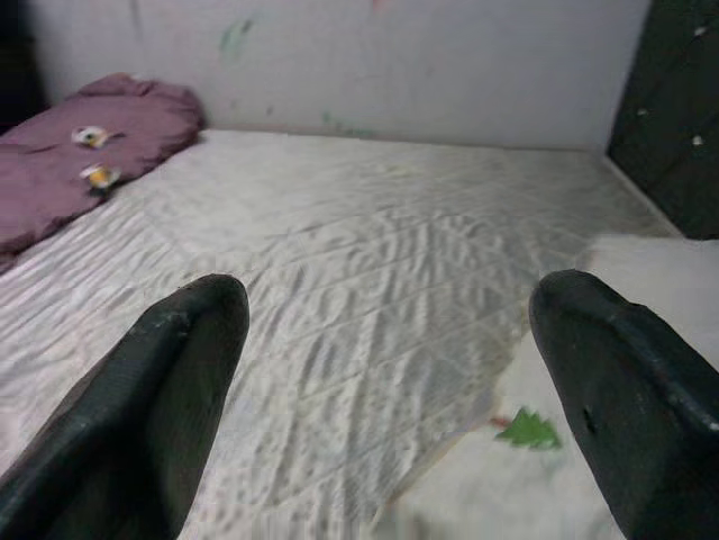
The depth at the spot at pixel [402, 322] is 66.2 cm.
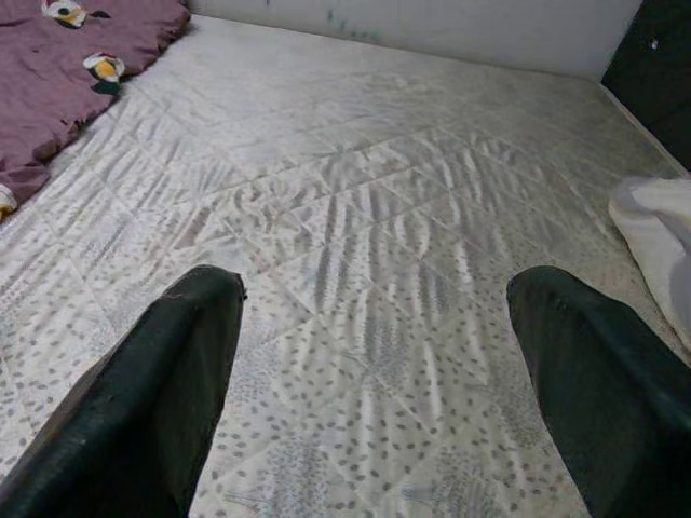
The depth at the spot at pixel [156, 368] is 6.3 cm.
